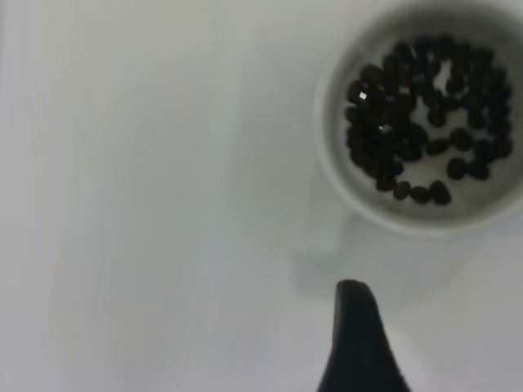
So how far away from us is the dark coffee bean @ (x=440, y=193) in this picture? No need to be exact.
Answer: 0.25 m or so.
